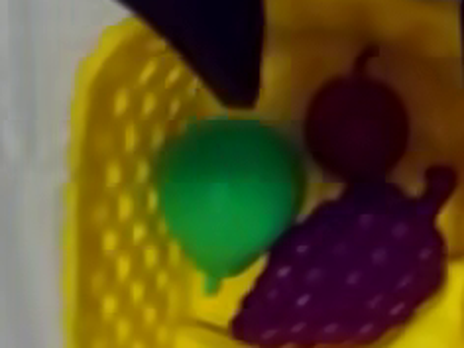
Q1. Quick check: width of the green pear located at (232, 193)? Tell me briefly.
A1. It measures about 67 millimetres.

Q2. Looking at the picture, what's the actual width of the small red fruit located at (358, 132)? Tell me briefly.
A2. 48 millimetres, roughly.

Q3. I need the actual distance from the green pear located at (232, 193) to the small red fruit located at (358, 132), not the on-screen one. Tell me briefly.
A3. Estimated: 64 millimetres.

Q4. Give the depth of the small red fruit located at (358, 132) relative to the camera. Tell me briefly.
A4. 337 millimetres, roughly.

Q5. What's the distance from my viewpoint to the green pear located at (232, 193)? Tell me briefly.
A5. Roughly 314 millimetres.

